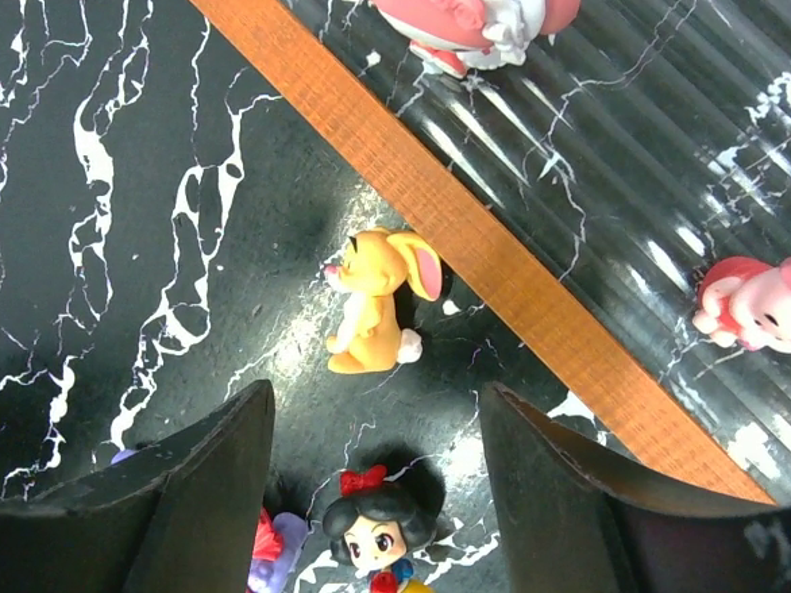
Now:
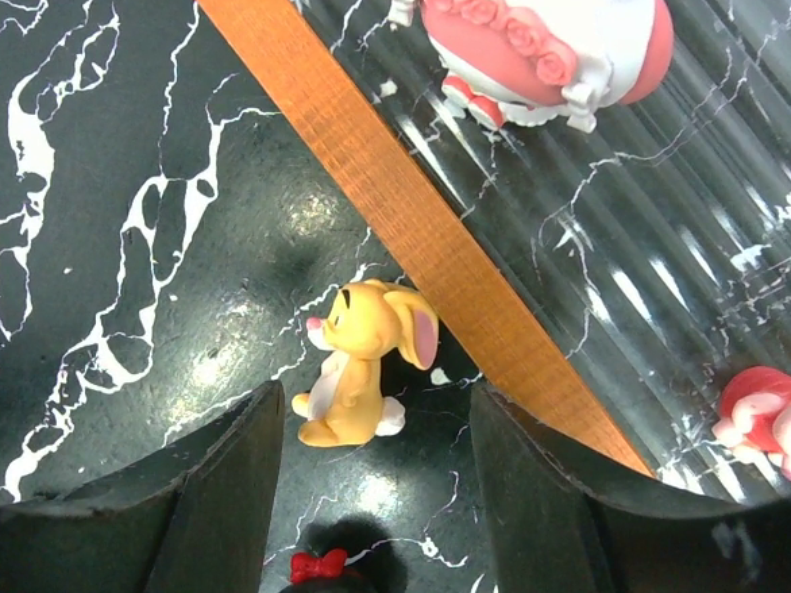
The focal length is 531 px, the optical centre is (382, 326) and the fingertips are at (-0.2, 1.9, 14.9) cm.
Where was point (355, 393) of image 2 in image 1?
[372, 325]
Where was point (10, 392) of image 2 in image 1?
[105, 363]
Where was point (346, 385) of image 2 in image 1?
[364, 320]
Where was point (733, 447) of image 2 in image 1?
[712, 334]
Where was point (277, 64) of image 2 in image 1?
[271, 53]
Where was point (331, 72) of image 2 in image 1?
[316, 51]
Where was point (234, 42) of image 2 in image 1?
[235, 41]
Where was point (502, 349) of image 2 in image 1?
[502, 281]
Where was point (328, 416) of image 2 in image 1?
[352, 348]
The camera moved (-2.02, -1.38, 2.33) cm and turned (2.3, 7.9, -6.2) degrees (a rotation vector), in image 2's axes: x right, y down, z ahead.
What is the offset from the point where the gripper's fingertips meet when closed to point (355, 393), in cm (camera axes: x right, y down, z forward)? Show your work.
In image 1: (372, 325)
Lens distortion: small
Corrected for the turn = (372, 325) rotated by (-2.3, -7.9, 6.2) degrees = (297, 341)
Shift in x = 297 − 355 = -58 px
Pixels from centre = 297 − 382 = -85 px
Depth = (focal length × move right − pixels from centre × move ahead) ÷ shift = (531 × (-2.02) − (-85) × 2.33) ÷ (-58) = (-1072.62 − (-198.05)) ÷ (-58) = -874.57 ÷ (-58) = 15.1 cm
Right of the camera = (x − centre x) × depth ÷ focal length = (355 − 382) × 15.1 ÷ 531 = -0.8 cm
Down from the camera = (y − centre y) × depth ÷ focal length = (393 − 326) × 15.1 ÷ 531 = 1.9 cm
From the fingertips = (right, down, depth) − fingertips = (-0.8, 1.9, 15.1) − (-0.2, 1.9, 14.9) = (-0.6, 0.0, 0.2) cm
If I closed now, would that point be between the fingertips? yes
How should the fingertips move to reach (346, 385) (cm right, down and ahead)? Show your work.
In image 1: (364, 320)
Lens distortion: small
Corrected for the turn = (364, 320) rotated by (-2.3, -7.9, 6.2) degrees = (290, 335)
Shift in x = 290 − 346 = -56 px
Pixels from centre = 290 − 382 = -92 px
Depth = (focal length × move right − pixels from centre × move ahead) ÷ shift = (531 × (-2.02) − (-92) × 2.33) ÷ (-56) = (-1072.62 − (-214.36)) ÷ (-56) = -858.26 ÷ (-56) = 15.3 cm
Right of the camera = (x − centre x) × depth ÷ focal length = (346 − 382) × 15.3 ÷ 531 = -1.0 cm
Down from the camera = (y − centre y) × depth ÷ focal length = (385 − 326) × 15.3 ÷ 531 = 1.7 cm
From the fingertips = (right, down, depth) − fingertips = (-1.0, 1.7, 15.3) − (-0.2, 1.9, 14.9) = (-0.8, -0.2, 0.4) cm
If I closed now, would that point be between the fingertips? yes
